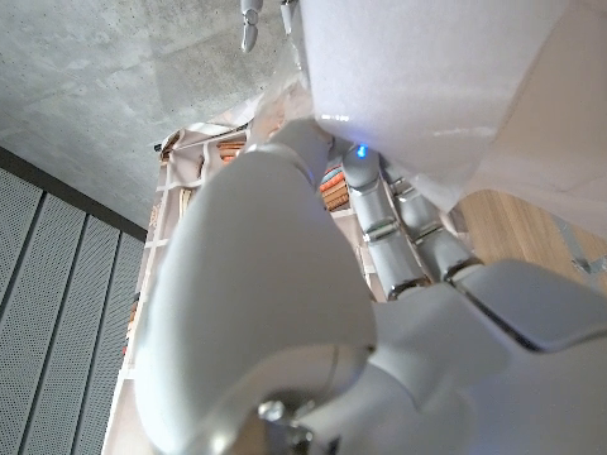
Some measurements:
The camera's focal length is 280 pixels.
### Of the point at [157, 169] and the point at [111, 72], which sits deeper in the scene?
the point at [157, 169]

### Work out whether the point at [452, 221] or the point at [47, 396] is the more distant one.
the point at [47, 396]

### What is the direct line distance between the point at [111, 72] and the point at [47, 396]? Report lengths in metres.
1.14 m

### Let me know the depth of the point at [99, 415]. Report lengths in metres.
1.26 m

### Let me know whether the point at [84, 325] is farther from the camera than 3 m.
no

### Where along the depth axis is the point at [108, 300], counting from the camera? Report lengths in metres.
1.43 m

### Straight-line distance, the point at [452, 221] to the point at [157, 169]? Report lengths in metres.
1.26 m

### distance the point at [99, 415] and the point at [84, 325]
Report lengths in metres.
0.37 m

